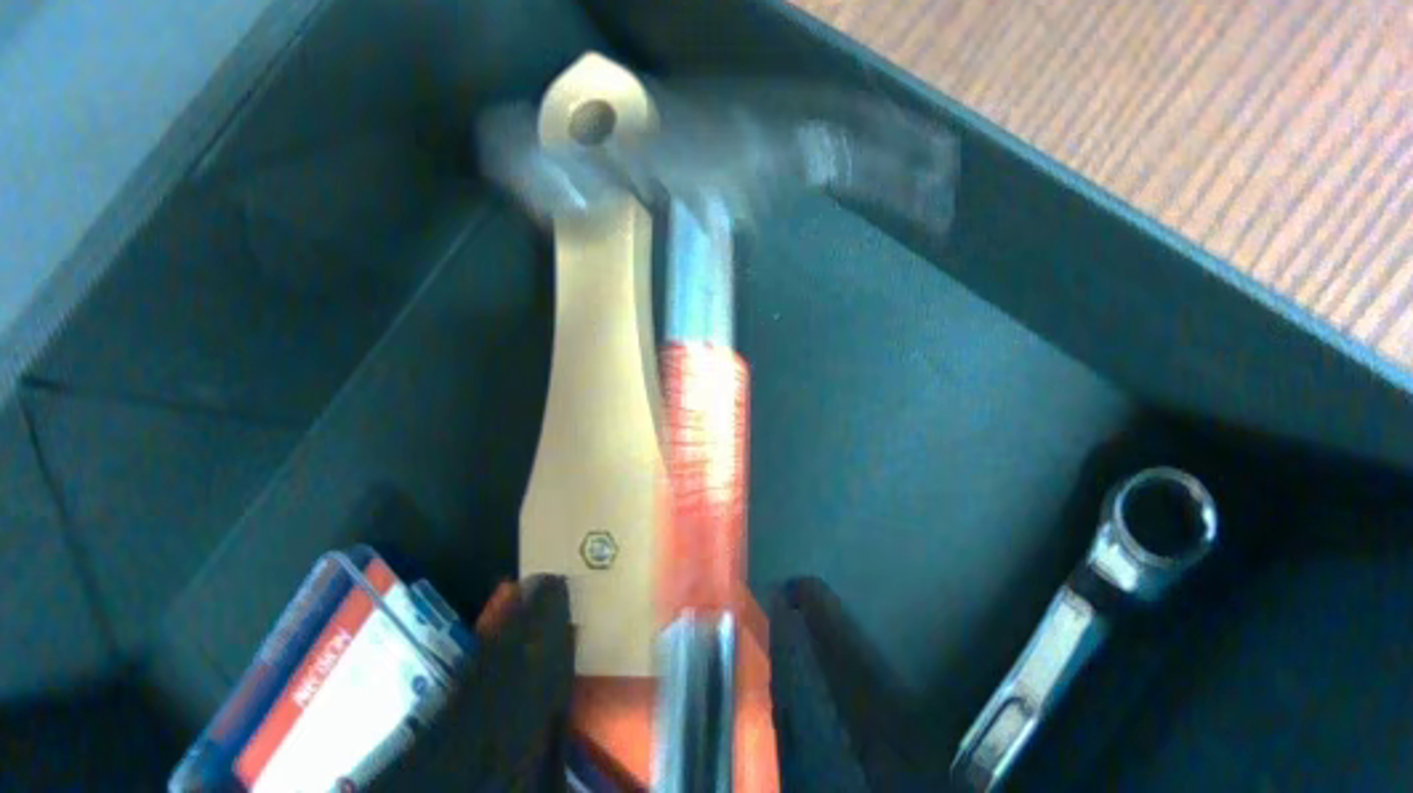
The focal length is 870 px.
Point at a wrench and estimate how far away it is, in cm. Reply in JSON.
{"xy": [1158, 525], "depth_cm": 15.6}
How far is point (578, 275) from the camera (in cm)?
17.4
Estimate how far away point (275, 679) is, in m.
0.172
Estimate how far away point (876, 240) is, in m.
0.187
